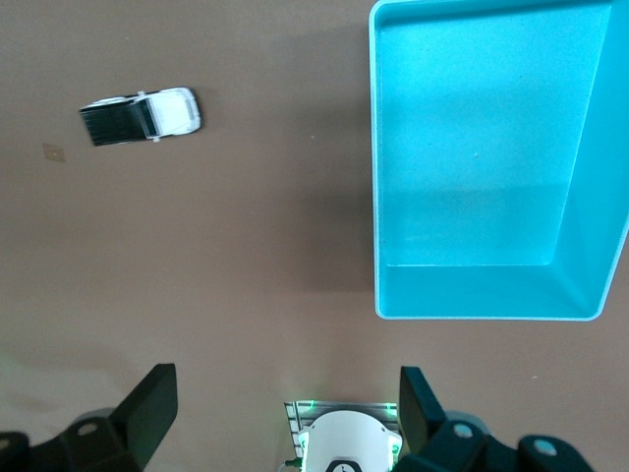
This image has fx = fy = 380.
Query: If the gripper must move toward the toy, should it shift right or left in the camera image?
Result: left
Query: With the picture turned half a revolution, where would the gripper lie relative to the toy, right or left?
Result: left
